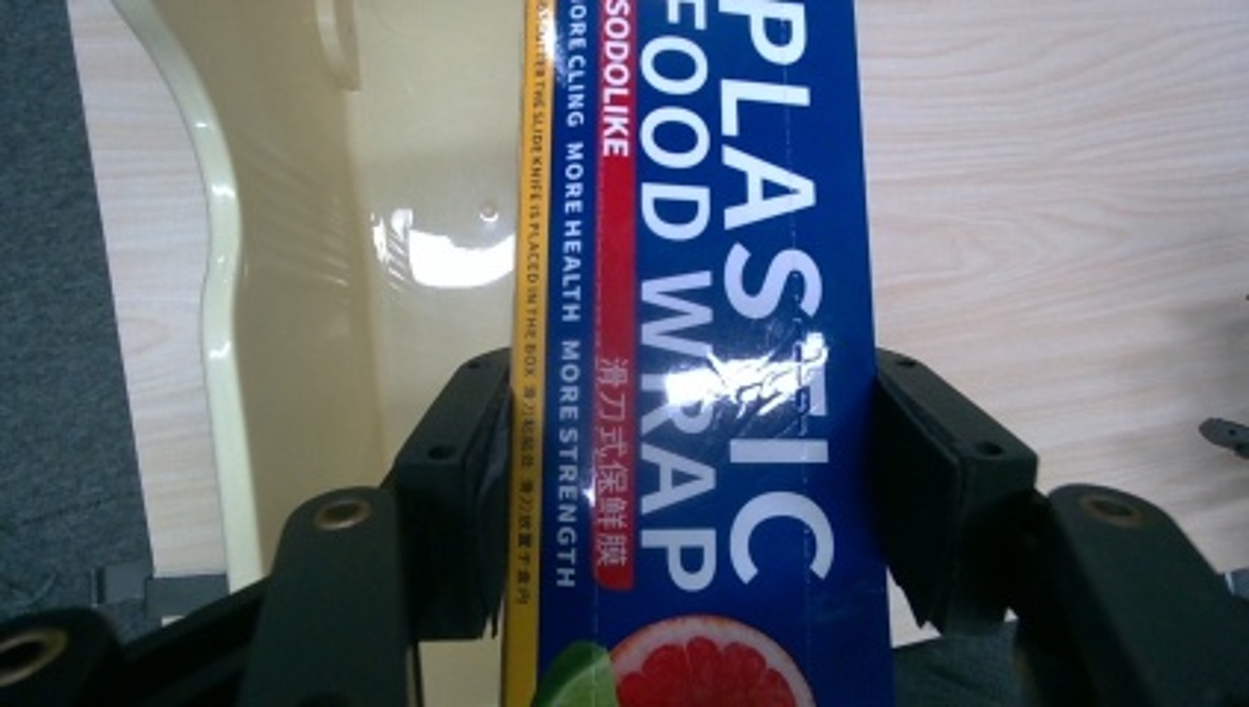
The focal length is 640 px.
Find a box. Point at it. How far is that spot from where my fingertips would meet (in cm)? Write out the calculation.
Where the fingertips would meet: at (679, 396), depth ≈ 11.4 cm
Box: at (696, 590), depth ≈ 8.4 cm
Forward = object depth - fingertip depth = 8.4 - 11.4 = -3.0 cm
Right of the fingertips ≈ 0.0 cm
Down from the fingertips ≈ 2.4 cm
Distance = √(forward² + right² + down²) = √((-3.0)² + 0.0² + 2.4²) = 3.8 cm
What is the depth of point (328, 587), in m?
0.057
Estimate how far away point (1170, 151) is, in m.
0.431
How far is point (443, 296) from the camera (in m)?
0.349
